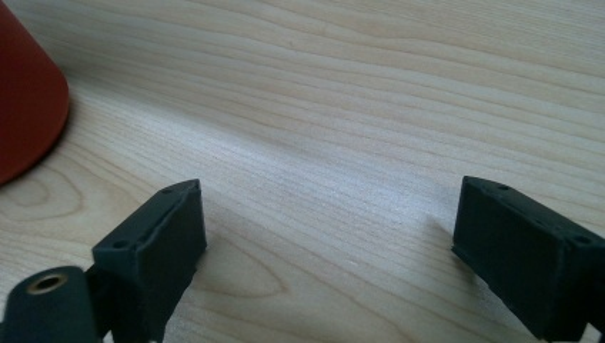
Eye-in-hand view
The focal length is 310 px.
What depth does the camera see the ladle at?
I don't see the ladle anywhere in the frame.
For the log: distance between the surface at (347, 237) and the cup at (24, 113)?
11.6cm
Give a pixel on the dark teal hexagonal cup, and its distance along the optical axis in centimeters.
I can't see the dark teal hexagonal cup here.
